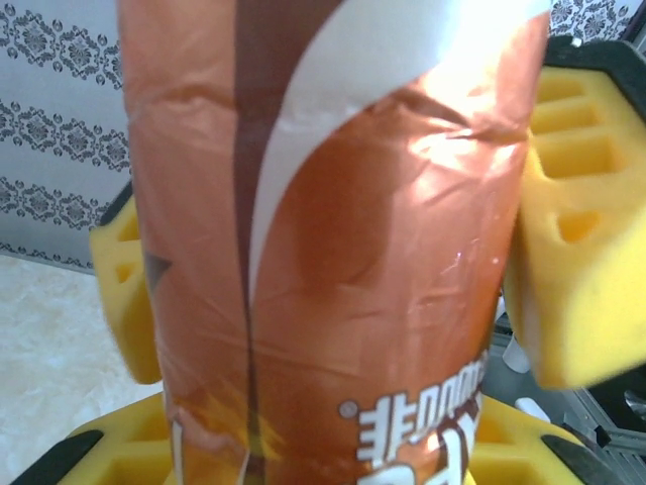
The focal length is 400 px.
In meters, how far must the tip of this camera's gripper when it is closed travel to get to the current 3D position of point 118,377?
0.536

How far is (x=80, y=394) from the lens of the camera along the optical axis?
1.631ft

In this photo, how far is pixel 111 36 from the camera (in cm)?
56.0

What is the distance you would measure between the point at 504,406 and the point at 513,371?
85.9cm

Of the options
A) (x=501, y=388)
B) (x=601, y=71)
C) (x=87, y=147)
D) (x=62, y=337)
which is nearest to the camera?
(x=601, y=71)

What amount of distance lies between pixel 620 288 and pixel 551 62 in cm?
5.8

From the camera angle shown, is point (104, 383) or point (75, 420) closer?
point (75, 420)

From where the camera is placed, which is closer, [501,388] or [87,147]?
[87,147]

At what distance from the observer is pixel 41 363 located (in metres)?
0.516

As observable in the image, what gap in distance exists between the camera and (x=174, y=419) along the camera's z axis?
0.196ft

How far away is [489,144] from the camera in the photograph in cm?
4.7

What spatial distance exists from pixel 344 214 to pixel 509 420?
0.050m

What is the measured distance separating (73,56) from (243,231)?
2.238ft

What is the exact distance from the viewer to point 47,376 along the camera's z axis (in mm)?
504

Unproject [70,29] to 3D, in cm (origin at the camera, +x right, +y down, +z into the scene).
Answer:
(-34.6, -30.4, 55.2)

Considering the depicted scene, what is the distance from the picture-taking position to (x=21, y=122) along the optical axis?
2.013ft

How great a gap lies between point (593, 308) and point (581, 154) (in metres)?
0.028

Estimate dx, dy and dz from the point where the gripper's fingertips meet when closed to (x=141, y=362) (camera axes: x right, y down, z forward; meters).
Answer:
(-0.031, -0.014, -0.025)

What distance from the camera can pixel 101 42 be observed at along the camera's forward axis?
22.16 inches

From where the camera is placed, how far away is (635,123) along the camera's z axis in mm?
63

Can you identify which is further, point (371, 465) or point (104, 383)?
point (104, 383)

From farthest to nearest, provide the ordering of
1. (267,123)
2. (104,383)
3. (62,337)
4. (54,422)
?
(62,337) → (104,383) → (54,422) → (267,123)

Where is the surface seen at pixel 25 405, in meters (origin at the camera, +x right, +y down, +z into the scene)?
(-0.344, 0.189, 0.465)

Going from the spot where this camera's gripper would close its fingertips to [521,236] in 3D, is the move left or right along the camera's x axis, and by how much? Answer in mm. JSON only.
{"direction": "right", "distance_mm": 28}

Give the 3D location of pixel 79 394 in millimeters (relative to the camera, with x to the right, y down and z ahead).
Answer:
(-300, 188, 497)

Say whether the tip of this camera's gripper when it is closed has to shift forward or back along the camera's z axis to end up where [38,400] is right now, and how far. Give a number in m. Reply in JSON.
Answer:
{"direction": "forward", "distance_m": 0.381}

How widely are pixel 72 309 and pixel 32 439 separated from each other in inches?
8.35
